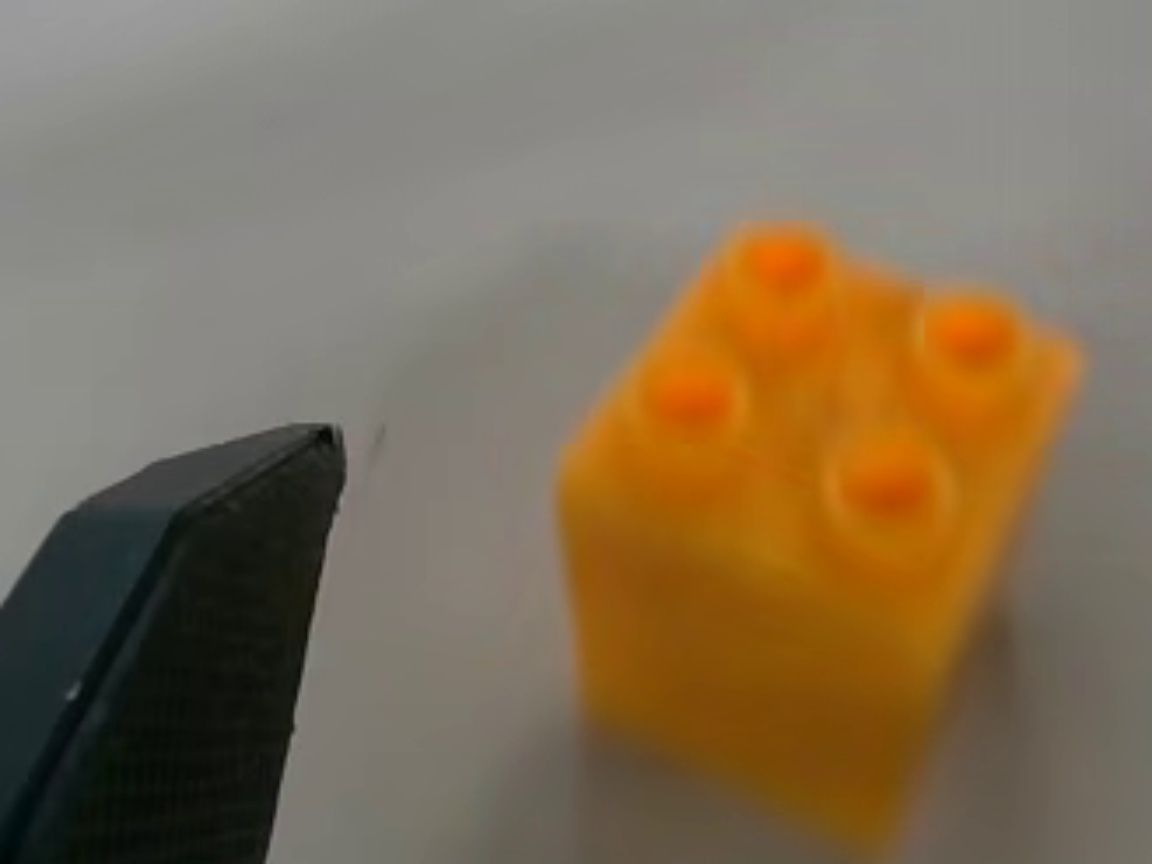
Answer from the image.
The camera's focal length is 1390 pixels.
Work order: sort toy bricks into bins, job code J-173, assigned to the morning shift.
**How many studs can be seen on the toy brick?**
Four

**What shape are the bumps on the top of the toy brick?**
Round

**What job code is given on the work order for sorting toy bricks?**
The job code is J-173.

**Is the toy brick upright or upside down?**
Upright

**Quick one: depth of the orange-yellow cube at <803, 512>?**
Somewhere near 11.0 centimetres.

